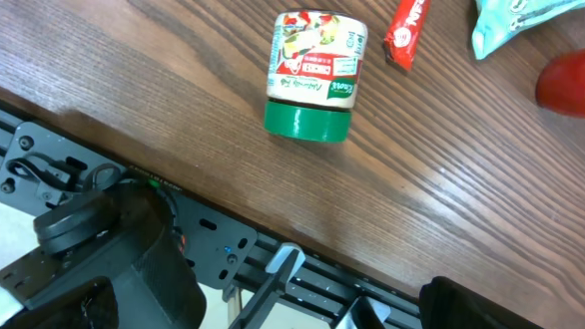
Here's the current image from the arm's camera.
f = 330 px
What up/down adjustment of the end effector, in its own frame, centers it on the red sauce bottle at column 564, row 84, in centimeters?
up: 2.3 centimeters
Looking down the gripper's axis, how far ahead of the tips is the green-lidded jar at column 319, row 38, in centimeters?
~15.6 centimeters
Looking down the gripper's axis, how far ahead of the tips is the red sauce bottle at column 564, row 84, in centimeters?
~22.5 centimeters
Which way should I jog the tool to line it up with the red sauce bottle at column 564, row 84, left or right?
right
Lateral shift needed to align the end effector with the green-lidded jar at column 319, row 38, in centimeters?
right: 3.1 centimeters
